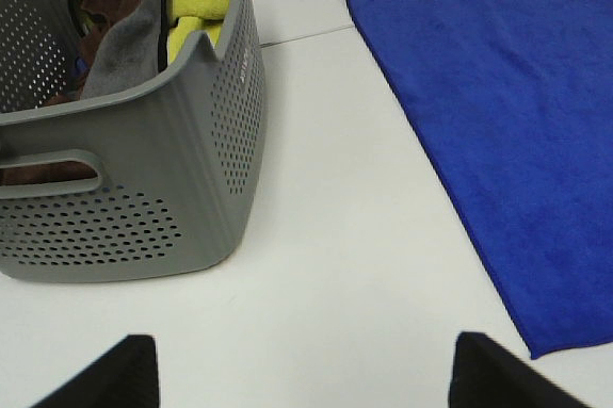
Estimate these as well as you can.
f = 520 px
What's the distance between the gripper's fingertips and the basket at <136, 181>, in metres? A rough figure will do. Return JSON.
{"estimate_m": 0.28}
